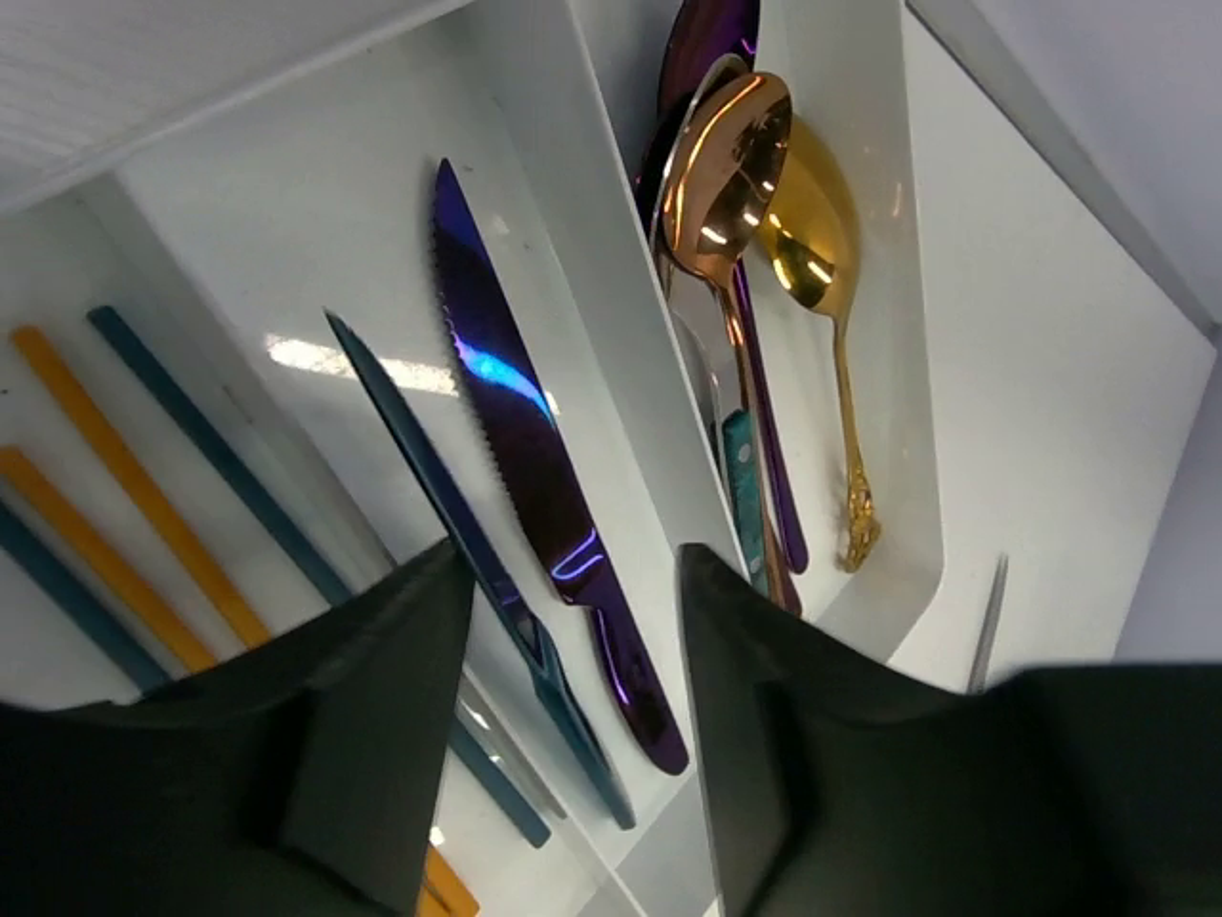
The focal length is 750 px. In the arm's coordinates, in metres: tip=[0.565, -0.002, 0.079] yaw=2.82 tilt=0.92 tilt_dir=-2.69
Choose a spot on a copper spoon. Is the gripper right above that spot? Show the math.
Copper spoon: pixel (728, 163)
Where the gripper would land: (464, 505)
Offset right in the picture ≈ 0.059 m
Offset up in the picture ≈ 0.079 m
Picture right, in the arm's axes = (cos(yaw), sin(yaw)) = (cos(2.82), sin(2.82)) = (-0.949, 0.316)
Picture up, in the arm's axes = (-sin(yaw), cos(yaw)) = (-0.316, -0.949)
Move = offset right * picture right + offset up * picture up = 0.059 * (-0.949, 0.316) + 0.079 * (-0.316, -0.949) = (-0.081, -0.056) m
Goal = tip + move = (0.565, -0.002) + (-0.081, -0.056) = (0.484, -0.058) m
Distance to move = sqrt((-0.081)^2 + (-0.056)^2) = 0.098 m
Lined up (within 0.02 m)? 0.098 >= 0.02, so no
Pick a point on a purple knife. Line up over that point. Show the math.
Purple knife: pixel (503, 386)
Where the gripper would land: (464, 505)
Offset right in the picture ≈ 0.011 m
Offset up in the picture ≈ 0.028 m
Picture right, in the arm's axes = (cos(yaw), sin(yaw)) = (cos(2.82), sin(2.82)) = (-0.949, 0.316)
Picture up, in the arm's axes = (-sin(yaw), cos(yaw)) = (-0.316, -0.949)
Move = offset right * picture right + offset up * picture up = 0.011 * (-0.949, 0.316) + 0.028 * (-0.316, -0.949) = (-0.019, -0.023) m
Goal = tip + move = (0.565, -0.002) + (-0.019, -0.023) = (0.546, -0.025) m
Distance to move = sqrt((-0.019)^2 + (-0.023)^2) = 0.030 m
Lined up already (within 0.02 m)? 0.030 >= 0.02, so no
